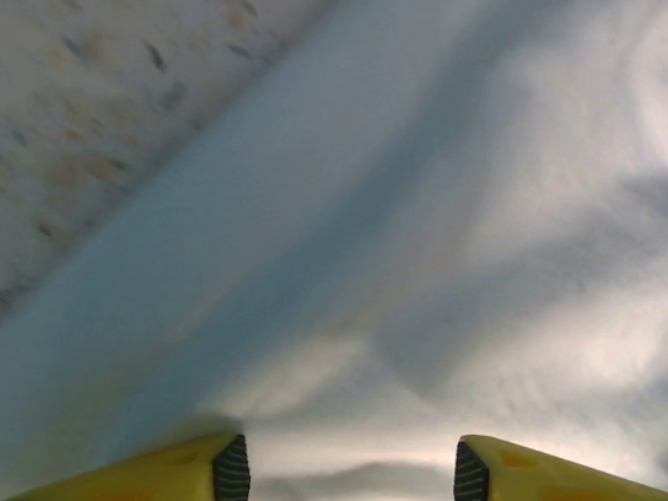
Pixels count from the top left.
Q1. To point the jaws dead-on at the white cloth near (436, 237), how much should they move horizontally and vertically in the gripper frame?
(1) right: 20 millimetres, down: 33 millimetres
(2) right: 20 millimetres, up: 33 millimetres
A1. 2

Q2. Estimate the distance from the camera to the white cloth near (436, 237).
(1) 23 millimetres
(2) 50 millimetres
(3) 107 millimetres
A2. 3

